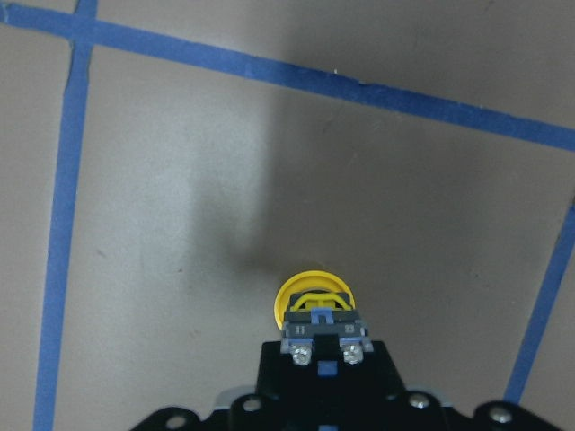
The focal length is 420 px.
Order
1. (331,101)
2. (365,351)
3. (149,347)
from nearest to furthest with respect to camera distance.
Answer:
1. (365,351)
2. (331,101)
3. (149,347)

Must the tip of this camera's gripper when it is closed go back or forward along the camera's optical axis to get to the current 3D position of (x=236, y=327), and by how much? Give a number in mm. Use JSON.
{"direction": "forward", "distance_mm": 50}

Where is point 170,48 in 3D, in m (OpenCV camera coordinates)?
(-0.053, -0.073, 0.180)

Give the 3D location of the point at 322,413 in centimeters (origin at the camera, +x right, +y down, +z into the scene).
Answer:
(0.8, 5.4, 11.3)

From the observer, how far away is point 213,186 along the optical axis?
0.639 ft

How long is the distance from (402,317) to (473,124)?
10.1 cm

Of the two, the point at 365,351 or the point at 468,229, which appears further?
the point at 468,229

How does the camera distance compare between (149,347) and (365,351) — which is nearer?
(365,351)

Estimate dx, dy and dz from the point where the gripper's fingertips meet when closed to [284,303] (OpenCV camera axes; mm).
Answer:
(-15, -15, 42)

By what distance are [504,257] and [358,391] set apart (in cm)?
13.0

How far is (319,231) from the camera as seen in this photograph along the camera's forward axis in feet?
0.663

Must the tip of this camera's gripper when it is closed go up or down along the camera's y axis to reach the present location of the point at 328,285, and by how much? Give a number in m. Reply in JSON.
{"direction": "up", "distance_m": 0.024}

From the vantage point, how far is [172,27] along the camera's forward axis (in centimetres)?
17.9

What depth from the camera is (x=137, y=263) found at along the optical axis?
0.200m

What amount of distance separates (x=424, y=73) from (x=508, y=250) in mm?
98

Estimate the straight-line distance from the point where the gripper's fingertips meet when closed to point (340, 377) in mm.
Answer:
36

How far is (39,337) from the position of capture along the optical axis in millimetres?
205

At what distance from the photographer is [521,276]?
214 millimetres

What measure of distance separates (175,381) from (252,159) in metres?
0.121

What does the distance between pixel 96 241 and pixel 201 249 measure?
4.9 centimetres

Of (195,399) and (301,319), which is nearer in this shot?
(301,319)

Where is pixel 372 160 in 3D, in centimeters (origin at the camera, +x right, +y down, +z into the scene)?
(3.8, -2.6, 19.6)

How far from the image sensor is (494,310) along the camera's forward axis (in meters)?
0.217

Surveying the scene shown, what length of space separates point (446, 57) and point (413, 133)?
36 mm

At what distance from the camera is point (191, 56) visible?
18.2 cm

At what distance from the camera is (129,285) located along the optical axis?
7.97 inches

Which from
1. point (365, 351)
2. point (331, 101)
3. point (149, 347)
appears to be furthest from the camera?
point (149, 347)
